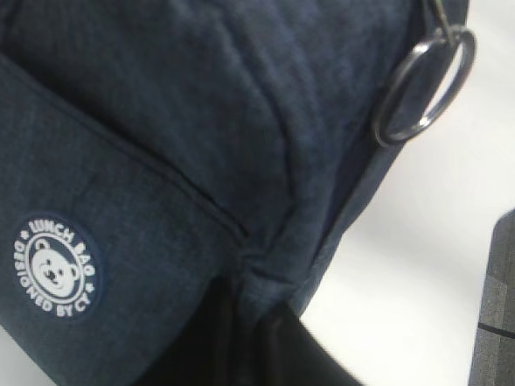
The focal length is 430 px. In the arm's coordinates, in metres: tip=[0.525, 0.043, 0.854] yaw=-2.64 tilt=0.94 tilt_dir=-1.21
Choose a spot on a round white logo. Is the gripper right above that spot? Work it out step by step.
Round white logo: at (57, 267)
Going straight down, the gripper lands at: (243, 309)
Error right in the image: about -0.056 m
Error up in the image: about 0.015 m
Image right, in the arm's axes = (cos(yaw), sin(yaw)) = (cos(-2.64), sin(-2.64)) = (-0.877, -0.481)
Image up, in the arm's axes = (-sin(yaw), cos(yaw)) = (0.481, -0.877)
Move = error right * image right + error up * image up = -0.056 * (-0.877, -0.481) + 0.015 * (0.481, -0.877) = (0.056, 0.014) m
Target = tip + move = (0.525, 0.043) + (0.056, 0.014) = (0.581, 0.057) m
Length of the move = sqrt(0.056^2 + 0.014^2) = 0.058 m
Lined up (within 0.02 m)? 0.058 >= 0.02, so no
